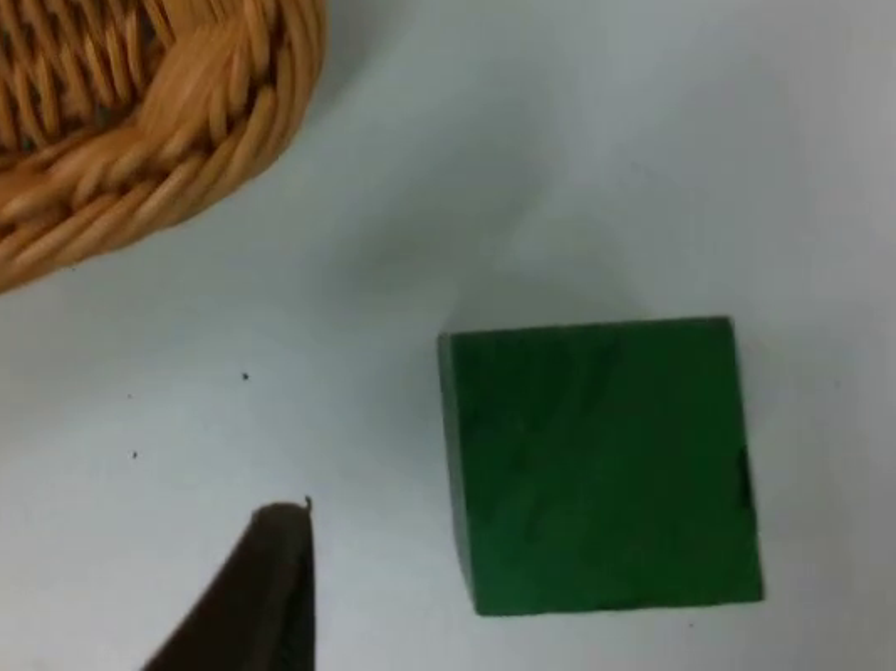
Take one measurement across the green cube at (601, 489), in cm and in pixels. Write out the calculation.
Physical span ≈ 4.8 cm
Endpoints: (589, 324), (611, 610)
Span in the image = √((611 − 589)² + (610 − 324)²) = 287 px
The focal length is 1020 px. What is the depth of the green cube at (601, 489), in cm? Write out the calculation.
Distance = focal length × physical span ÷ span in the image = 1020 × 4.8 ÷ 287 = 17.1 cm
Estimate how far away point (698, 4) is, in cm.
23.2
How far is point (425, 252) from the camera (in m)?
0.23
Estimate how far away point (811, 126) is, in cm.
22.9
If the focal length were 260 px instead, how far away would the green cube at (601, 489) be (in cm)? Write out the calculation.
Distance = focal length × physical span ÷ span in the image = 260 × 4.8 ÷ 287 = 4.3 cm
